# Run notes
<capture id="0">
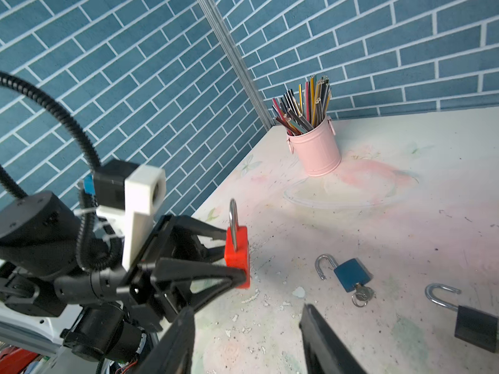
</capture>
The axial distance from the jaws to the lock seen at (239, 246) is 9.3 centimeters.
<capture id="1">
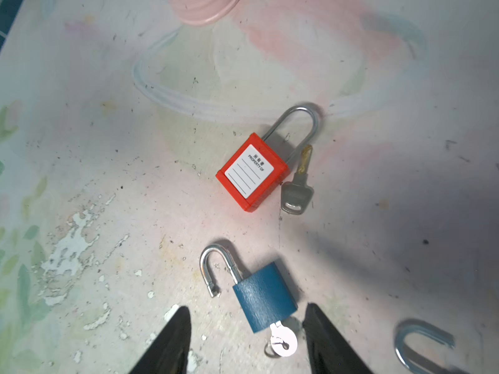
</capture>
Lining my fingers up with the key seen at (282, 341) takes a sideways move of 2.8 centimeters right.
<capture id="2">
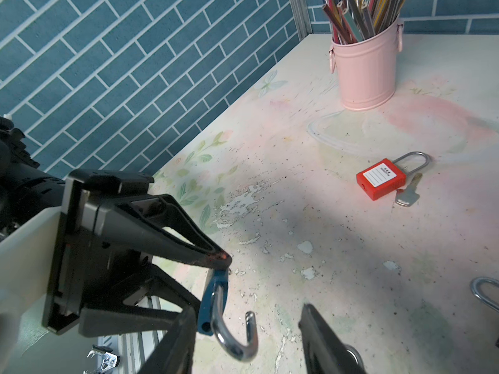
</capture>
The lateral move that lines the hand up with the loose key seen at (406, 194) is 21.7 centimeters right.
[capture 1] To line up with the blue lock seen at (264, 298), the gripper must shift right.
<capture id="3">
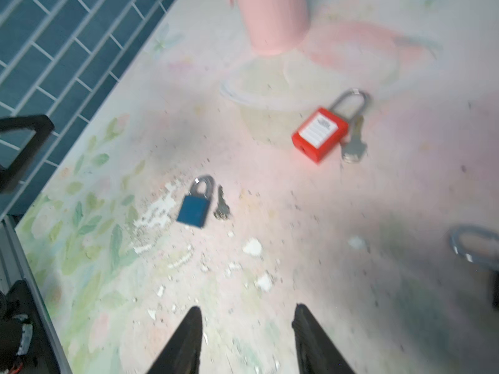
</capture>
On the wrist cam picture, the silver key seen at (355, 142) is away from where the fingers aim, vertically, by 3.4 centimeters up.
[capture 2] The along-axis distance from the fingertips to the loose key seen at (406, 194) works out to 18.6 centimeters.
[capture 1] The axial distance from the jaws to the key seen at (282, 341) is 3.0 centimeters.
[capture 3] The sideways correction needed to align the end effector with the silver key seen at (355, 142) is 12.1 centimeters right.
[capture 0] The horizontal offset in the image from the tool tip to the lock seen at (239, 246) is 0.2 centimeters left.
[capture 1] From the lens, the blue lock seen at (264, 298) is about 15.2 centimeters away.
